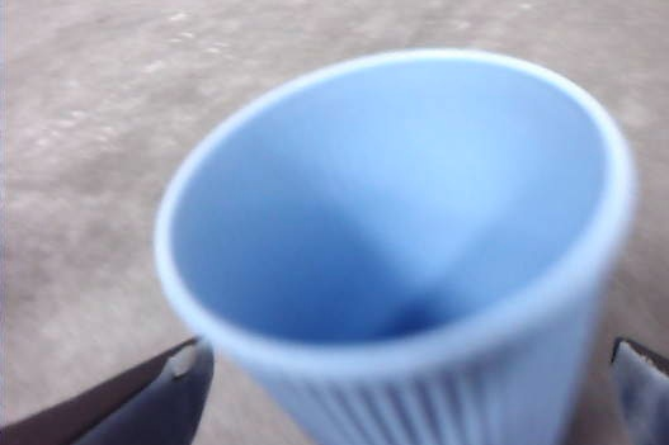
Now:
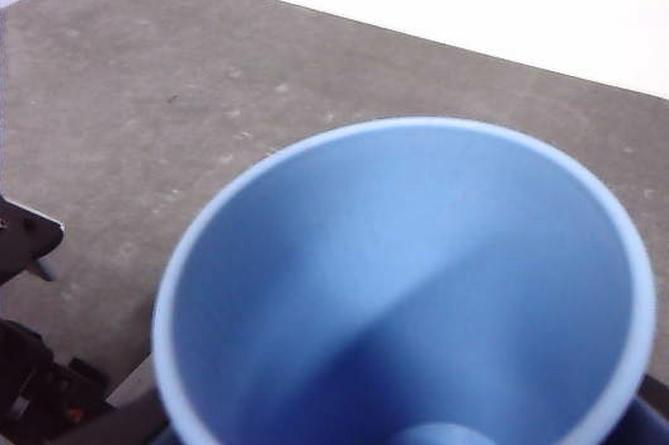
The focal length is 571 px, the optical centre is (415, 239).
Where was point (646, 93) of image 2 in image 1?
out of view
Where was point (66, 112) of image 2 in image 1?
out of view
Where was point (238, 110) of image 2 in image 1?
[182, 14]
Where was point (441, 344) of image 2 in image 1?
out of view
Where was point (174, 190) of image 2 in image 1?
[74, 114]
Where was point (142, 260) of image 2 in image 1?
[3, 206]
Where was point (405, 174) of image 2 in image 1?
out of view
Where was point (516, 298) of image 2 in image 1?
out of view
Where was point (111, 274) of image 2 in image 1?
out of view
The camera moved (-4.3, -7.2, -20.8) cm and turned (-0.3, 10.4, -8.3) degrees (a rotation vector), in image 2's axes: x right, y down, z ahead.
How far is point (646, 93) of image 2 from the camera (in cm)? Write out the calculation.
In image 1: out of view, so can't triangulate
Depth ≈ 69.3 cm
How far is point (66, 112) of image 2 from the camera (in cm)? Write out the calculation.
In image 1: out of view, so can't triangulate
Depth ≈ 60.3 cm
